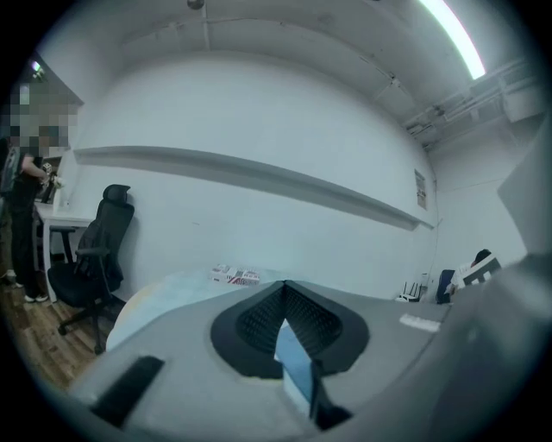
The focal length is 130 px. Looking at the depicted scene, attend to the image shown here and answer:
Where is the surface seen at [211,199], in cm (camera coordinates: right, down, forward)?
(-50.3, -15.0, 92.1)

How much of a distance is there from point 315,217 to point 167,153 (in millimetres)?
1344

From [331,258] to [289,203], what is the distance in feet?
2.03

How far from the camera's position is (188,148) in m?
0.75

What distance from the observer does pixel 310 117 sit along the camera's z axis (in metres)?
0.95

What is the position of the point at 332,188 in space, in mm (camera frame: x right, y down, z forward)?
(469, -267, 1059)

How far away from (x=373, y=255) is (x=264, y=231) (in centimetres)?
118.5

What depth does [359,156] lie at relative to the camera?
1.04 m

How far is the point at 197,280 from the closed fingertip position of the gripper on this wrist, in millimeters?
600

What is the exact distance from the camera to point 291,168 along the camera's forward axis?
89.4 cm

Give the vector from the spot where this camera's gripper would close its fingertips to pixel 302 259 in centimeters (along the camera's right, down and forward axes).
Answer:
(19.1, 27.4, 92.3)

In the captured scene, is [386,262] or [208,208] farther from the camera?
[386,262]

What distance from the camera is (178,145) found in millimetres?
736

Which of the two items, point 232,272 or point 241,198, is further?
point 241,198

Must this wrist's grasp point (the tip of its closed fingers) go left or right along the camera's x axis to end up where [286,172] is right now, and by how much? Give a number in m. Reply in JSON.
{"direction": "right", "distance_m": 0.057}

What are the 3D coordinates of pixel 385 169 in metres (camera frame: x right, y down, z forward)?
(1.146, -0.535, 1.114)

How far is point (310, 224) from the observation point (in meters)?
1.06

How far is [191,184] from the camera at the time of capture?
2.933ft

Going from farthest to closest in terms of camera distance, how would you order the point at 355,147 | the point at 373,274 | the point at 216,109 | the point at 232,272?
the point at 373,274, the point at 355,147, the point at 216,109, the point at 232,272

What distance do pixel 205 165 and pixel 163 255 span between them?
0.79m

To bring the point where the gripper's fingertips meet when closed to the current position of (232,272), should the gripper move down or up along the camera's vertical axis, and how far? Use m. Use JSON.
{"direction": "down", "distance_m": 0.230}

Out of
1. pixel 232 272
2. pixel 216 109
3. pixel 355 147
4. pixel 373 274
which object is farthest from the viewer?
pixel 373 274

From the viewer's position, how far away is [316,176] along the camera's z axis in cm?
93.0

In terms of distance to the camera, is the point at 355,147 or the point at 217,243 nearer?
the point at 217,243

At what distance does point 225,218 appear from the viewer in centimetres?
93.4

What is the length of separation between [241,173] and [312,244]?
825 millimetres

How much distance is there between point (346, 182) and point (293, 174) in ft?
1.47
